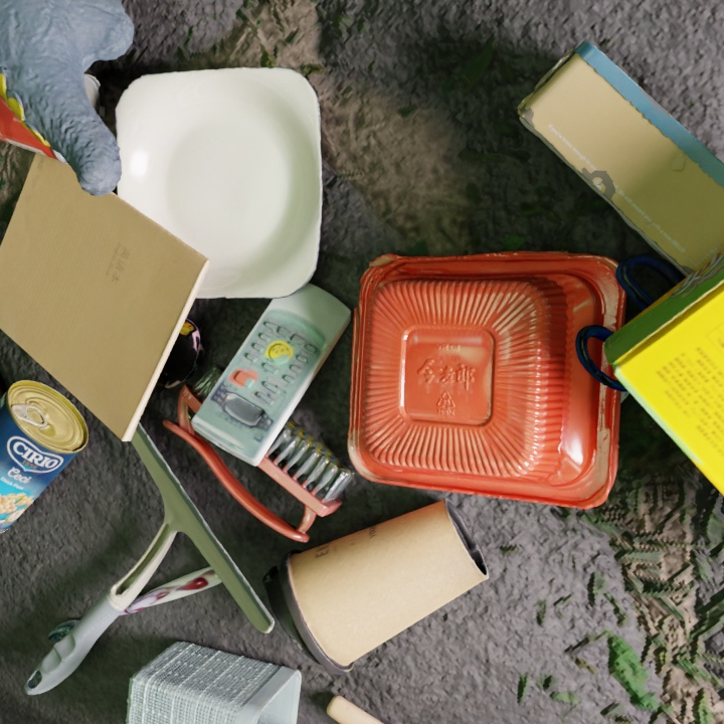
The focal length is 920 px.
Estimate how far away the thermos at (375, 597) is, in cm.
64.9
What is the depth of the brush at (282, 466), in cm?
68.0
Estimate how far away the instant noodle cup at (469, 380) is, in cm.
60.0
